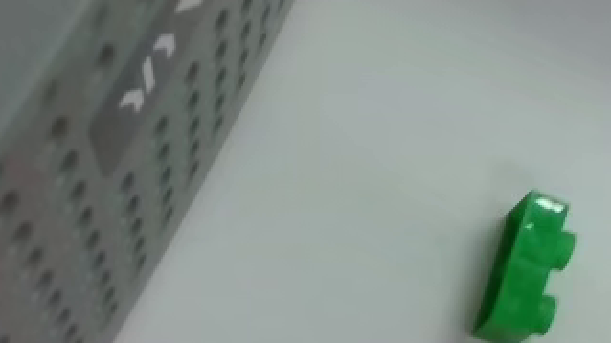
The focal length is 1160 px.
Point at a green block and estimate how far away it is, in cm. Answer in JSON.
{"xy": [523, 269], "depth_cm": 24.9}
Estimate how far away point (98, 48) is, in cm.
12.9
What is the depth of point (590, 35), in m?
0.287
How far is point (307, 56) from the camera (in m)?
0.275
